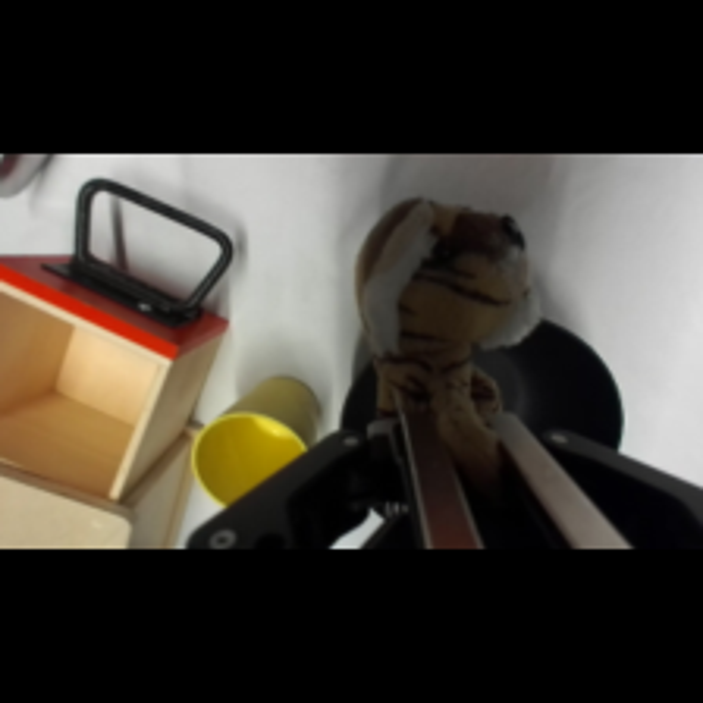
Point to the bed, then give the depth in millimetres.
I can't tell, because I don't see any bed.
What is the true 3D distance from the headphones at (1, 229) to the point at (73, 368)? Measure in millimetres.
I'd need a view that shows the headphones, and this one doesn't.
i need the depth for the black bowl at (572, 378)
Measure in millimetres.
255 mm
